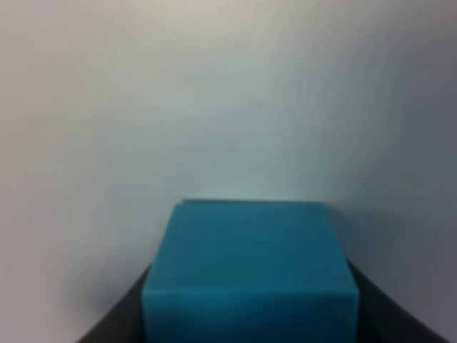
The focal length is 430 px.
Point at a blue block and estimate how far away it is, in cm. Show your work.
Pixel: (250, 272)
Opposite edges: (149, 271), (350, 271)
Size in pixels = 350 - 149 = 201 px
Real size ~ 4.8 cm
Depth = focal length * real size / size in pixels = 430 * 4.8 / 201 = 10.3 cm
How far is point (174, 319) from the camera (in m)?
0.101
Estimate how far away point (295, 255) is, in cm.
10.9
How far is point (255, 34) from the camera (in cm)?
11.5
